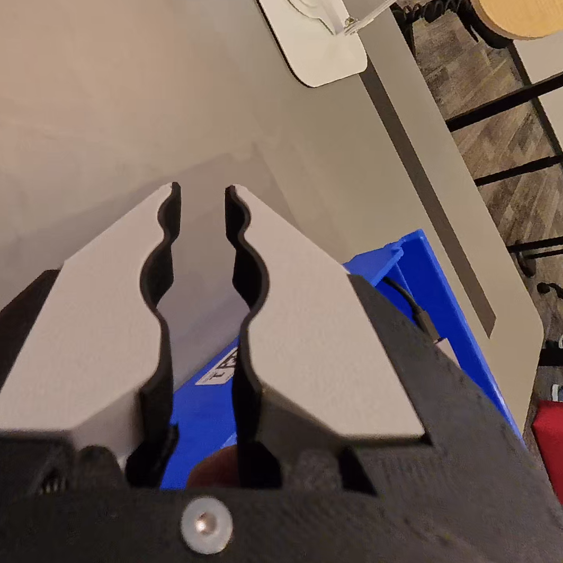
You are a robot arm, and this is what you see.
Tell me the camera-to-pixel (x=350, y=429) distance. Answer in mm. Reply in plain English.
It's roughly 70 millimetres from the lens.
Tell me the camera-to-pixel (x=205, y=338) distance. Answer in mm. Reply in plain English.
It's roughly 288 millimetres from the lens.
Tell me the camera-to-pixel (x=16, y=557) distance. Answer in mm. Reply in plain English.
It's roughly 46 millimetres from the lens.
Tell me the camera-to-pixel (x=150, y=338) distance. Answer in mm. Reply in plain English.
It's roughly 77 millimetres from the lens.
